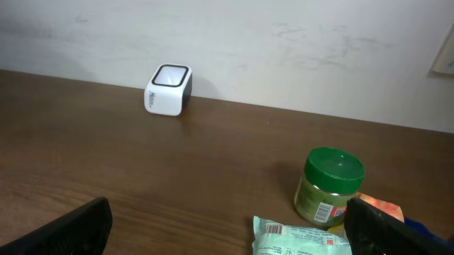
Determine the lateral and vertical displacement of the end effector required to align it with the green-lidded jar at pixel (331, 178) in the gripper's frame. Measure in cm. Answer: The alignment correction needed for the green-lidded jar at pixel (331, 178) in the gripper's own frame is 11.8 cm right and 8.7 cm down.
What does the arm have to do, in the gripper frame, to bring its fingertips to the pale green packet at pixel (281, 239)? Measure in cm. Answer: In the end effector's frame, the offset from the fingertips to the pale green packet at pixel (281, 239) is 5.6 cm right, 12.8 cm down and 9.1 cm forward.
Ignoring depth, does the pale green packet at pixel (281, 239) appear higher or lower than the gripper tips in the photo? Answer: In the photo, the pale green packet at pixel (281, 239) appears lower than the gripper tips.
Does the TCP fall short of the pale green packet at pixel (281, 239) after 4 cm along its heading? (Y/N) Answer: Y
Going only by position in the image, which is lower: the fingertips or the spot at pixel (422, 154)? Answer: In the image, the fingertips appear lower than the spot at pixel (422, 154).
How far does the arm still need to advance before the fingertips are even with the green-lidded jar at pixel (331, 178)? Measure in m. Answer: In the pointing direction, the distance still to close between the jaws and the green-lidded jar at pixel (331, 178) is 0.137 m.
